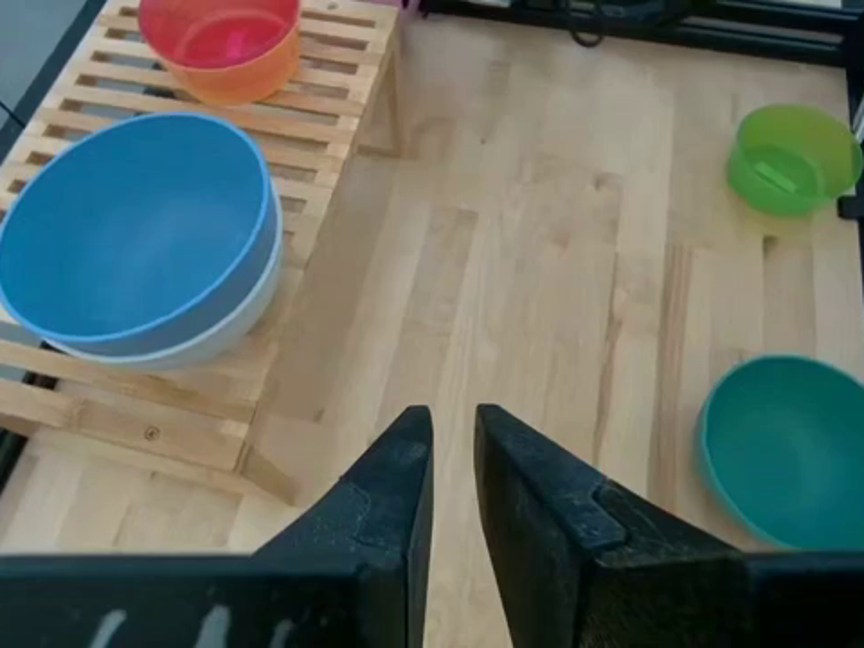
Looking at this image, would you say the white bowl seen at [193, 351] sits within 0.41 m of the gripper's fingertips in a direct line? Write 1 for yes and 0 for no.
1
In this wrist photo, which way must the blue bowl seen at [137, 242] be shifted sideways to sit at the horizontal centre?
right
in the photo, does the white bowl seen at [193, 351] have to go down or up to get to the blue bowl seen at [137, 242]?
up
